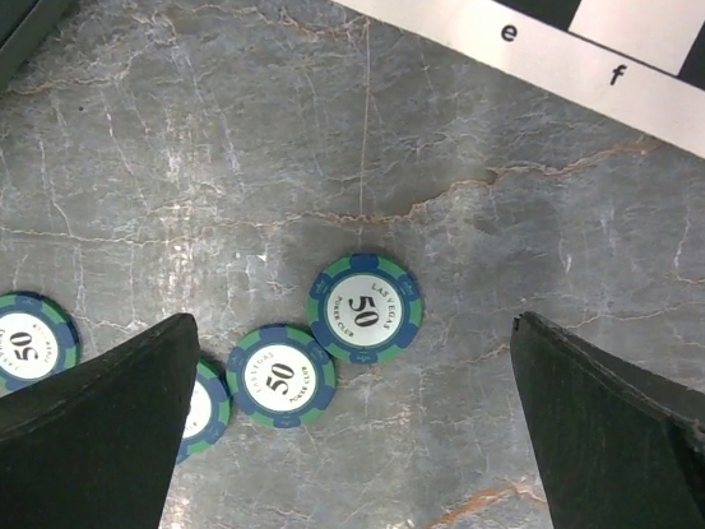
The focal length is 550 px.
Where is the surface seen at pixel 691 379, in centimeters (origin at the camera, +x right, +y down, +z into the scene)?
(12.1, 4.1, 19.4)

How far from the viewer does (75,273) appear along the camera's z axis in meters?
0.20

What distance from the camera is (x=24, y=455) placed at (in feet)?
0.24

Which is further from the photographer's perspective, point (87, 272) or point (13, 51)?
point (87, 272)

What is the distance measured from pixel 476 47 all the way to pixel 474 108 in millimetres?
19

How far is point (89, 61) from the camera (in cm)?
18.1

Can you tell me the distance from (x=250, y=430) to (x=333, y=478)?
0.04 metres

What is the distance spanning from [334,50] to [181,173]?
0.07 meters

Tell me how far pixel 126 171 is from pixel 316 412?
108mm

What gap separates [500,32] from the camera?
0.17 m

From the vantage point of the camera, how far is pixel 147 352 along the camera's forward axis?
115 mm

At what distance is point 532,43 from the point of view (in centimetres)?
16.9

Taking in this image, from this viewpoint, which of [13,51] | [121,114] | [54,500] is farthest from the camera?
[121,114]

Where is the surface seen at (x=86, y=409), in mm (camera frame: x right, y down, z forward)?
(-43, 23, 89)

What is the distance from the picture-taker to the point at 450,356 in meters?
0.20

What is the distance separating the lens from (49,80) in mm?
183

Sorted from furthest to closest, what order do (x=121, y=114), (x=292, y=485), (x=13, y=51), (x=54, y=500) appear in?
(x=292, y=485)
(x=121, y=114)
(x=13, y=51)
(x=54, y=500)

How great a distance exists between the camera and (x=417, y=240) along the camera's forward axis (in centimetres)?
18.8

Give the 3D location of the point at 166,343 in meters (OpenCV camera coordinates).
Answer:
(-0.042, 0.018, 0.124)

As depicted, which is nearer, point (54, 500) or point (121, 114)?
point (54, 500)

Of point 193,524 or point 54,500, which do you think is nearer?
point 54,500

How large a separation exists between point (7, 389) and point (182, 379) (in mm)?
115
